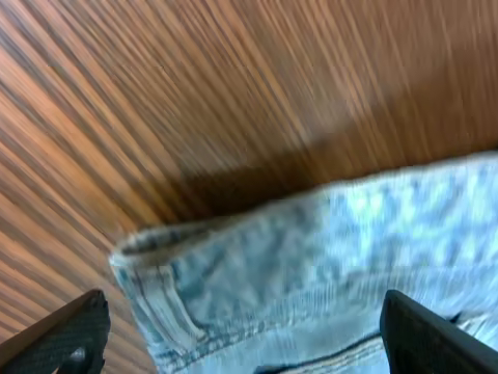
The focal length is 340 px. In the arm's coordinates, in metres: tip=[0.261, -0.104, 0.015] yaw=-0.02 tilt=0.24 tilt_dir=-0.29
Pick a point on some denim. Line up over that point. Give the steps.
Denim: pixel (254, 287)
Going straight down, the gripper lands at: (232, 265)
Offset right in the image ≈ 0.007 m
Offset up in the image ≈ -0.010 m
Image right, in the arm's axes = (cos(yaw), sin(yaw)) = (cos(-0.02), sin(-0.02)) = (1.000, -0.020)
Image up, in the arm's axes = (-sin(yaw), cos(yaw)) = (0.020, 1.000)
Move = offset right × image right + offset up × image up = 0.007 × (1.000, -0.020) + (-0.010) × (0.020, 1.000) = (0.007, -0.010) m
New position = tip + move = (0.261, -0.104) + (0.007, -0.010) = (0.268, -0.114) m
Distance to move = √(0.007² + (-0.010)²) = 0.012 m
Lined up to begin with (within 0.02 m)? 0.012 < 0.02, so yes
